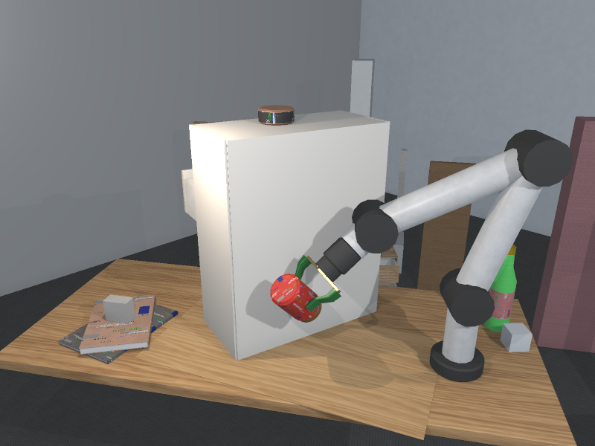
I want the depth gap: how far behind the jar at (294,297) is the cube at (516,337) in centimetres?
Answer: 16.0 centimetres behind.
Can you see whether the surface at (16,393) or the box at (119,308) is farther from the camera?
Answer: The surface at (16,393) lies farther out.
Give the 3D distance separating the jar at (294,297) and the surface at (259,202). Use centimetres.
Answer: Looks like 21.5 centimetres.
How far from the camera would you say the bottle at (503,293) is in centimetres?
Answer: Roughly 124.2 centimetres.
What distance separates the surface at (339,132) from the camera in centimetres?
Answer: It's roughly 111.3 centimetres from the lens.
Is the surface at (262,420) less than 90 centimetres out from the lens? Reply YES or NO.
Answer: NO
